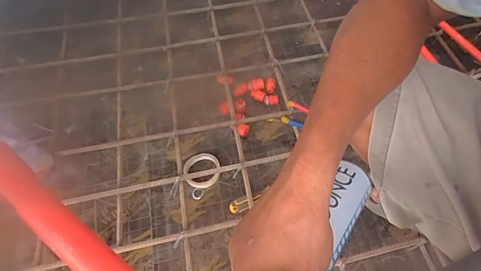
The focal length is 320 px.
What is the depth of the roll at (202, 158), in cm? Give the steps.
Endpoints: (182, 171), (220, 171)
Physical span ≈ 9.7 cm
Span in the image = 220 − 182 = 38 px
Distance = focal length × physical span / span in the image = 320 × 9.7 / 38 = 81.7 cm
